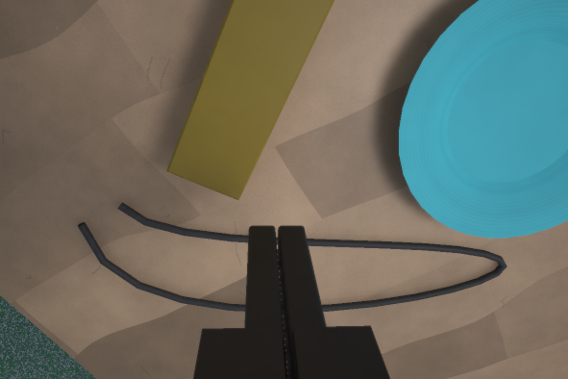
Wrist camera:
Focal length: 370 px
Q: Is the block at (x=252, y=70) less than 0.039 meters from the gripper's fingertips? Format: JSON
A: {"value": false}
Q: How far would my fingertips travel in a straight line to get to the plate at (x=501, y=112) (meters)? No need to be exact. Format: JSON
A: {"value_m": 0.14}
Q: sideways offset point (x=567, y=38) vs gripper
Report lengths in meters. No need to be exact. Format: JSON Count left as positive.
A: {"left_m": -0.15}
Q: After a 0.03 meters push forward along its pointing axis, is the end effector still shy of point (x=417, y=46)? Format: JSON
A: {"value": true}
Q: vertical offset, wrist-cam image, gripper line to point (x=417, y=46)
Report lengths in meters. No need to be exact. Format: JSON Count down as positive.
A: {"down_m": -0.07}
